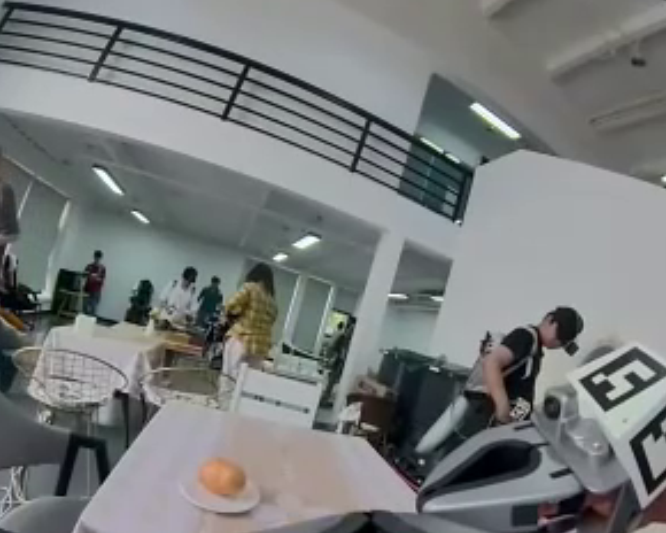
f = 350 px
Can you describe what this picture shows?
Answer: A large indoor room with several people standing and working, tables and chairs, a balcony with a black railing, and a round orange-brown item on a white plate in the foreground.
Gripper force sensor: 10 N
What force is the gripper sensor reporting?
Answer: The gripper sensor is reporting a force of 10 N.
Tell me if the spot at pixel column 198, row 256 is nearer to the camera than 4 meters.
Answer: Nope.
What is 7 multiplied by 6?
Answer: It is 42
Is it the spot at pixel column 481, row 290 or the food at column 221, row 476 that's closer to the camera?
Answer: The food at column 221, row 476.
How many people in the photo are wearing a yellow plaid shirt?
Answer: There is one person wearing a yellow plaid shirt.
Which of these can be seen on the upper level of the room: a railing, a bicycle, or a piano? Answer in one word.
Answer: Railing
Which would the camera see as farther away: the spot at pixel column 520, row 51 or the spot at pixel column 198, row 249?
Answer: The spot at pixel column 198, row 249.
